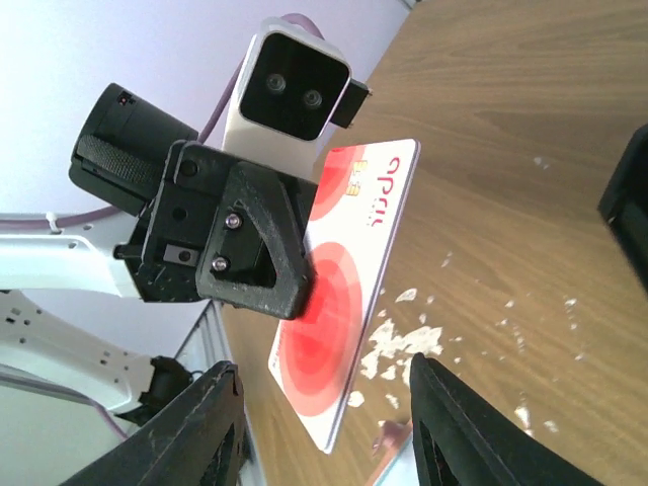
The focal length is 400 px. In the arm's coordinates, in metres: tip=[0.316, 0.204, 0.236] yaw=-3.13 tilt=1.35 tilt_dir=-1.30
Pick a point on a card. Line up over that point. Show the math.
Card: at (362, 187)
Where the gripper would land: (352, 390)
Offset right in the picture ≈ 0.022 m
Offset up in the picture ≈ 0.051 m
Picture right, in the arm's axes = (cos(yaw), sin(yaw)) = (cos(-3.13), sin(-3.13)) = (-1.000, -0.012)
Picture up, in the arm's axes = (-sin(yaw), cos(yaw)) = (0.012, -1.000)
Move = offset right * picture right + offset up * picture up = 0.022 * (-1.000, -0.012) + 0.051 * (0.012, -1.000) = (-0.021, -0.051) m
Target = tip + move = (0.316, 0.204) + (-0.021, -0.051) = (0.295, 0.153) m
Distance to move = sqrt((-0.021)^2 + (-0.051)^2) = 0.055 m
Lined up before the move (within 0.02 m)? 0.055 >= 0.02, so no
